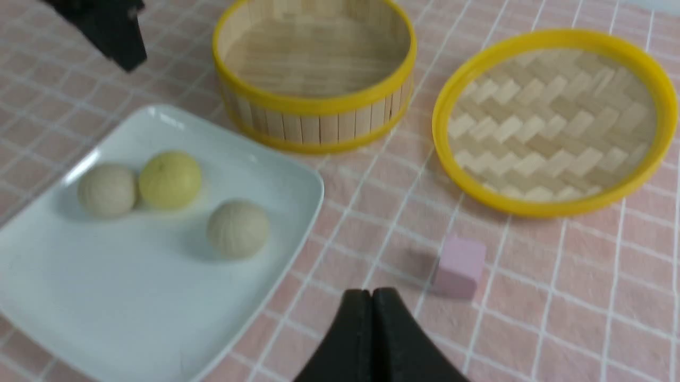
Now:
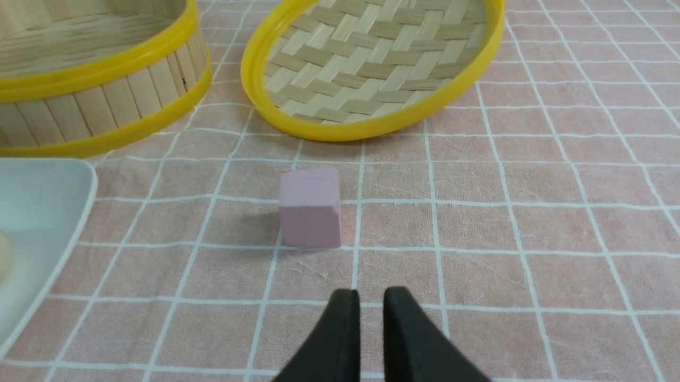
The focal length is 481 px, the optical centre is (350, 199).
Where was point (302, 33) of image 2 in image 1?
[491, 84]
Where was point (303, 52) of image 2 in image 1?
[487, 103]
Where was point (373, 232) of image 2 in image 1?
[497, 298]
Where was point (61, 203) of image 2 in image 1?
[295, 198]
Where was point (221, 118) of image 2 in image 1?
[409, 150]
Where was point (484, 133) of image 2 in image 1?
[615, 236]
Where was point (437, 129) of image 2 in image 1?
[576, 218]
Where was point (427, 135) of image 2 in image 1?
[566, 221]
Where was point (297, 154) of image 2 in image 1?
[458, 205]
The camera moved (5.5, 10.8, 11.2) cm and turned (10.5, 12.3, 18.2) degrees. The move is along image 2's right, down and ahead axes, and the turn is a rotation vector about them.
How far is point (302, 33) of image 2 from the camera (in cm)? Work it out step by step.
Match in image 1: (491, 84)
Lens distortion: small
Without the rotation = (491, 84) rotated by (-10.5, -12.3, -18.2) degrees = (356, 155)
Disparity in y = 155 - 33 = 122 px
Pixels from centre = 155 - 199 = -44 px
Depth = (focal length × move down - pixels from centre × move ahead) / disparity = (481 × 10.8 - (-44) × 11.2) / 122 = (5194.8 - (-492.8)) / 122 = 5687.6 / 122 = 46.6 cm
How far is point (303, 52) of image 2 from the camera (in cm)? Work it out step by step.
Match in image 1: (487, 103)
Lens distortion: small
Without the rotation = (487, 103) rotated by (-10.5, -12.3, -18.2) degrees = (359, 173)
Disparity in y = 173 - 52 = 121 px
Pixels from centre = 173 - 199 = -26 px
Depth = (focal length × move down - pixels from centre × move ahead) / disparity = (481 × 10.8 - (-26) × 11.2) / 121 = (5194.8 - (-291.2)) / 121 = 5486 / 121 = 45.3 cm
